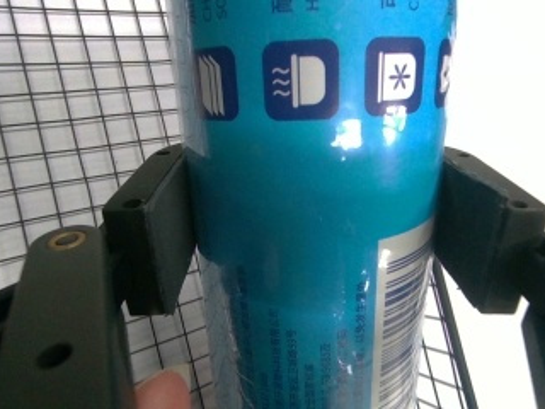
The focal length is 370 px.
**Question:** Need depth of the blue tube located at 315,213 from the camera.
**Answer:** 73 millimeters

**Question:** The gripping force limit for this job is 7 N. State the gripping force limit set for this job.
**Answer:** The gripping force limit is 7 N.

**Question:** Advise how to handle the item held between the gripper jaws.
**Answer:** Grip it evenly on both sides with gentle pressure so that it doesn't slip or get dented.

**Question:** Camera-wise, point 183,256 or point 46,287, which is closer?
**Answer:** point 46,287

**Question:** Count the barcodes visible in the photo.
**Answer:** One barcode

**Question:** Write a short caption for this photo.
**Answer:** A black gripper holds a blue cylindrical package above a wire grid.

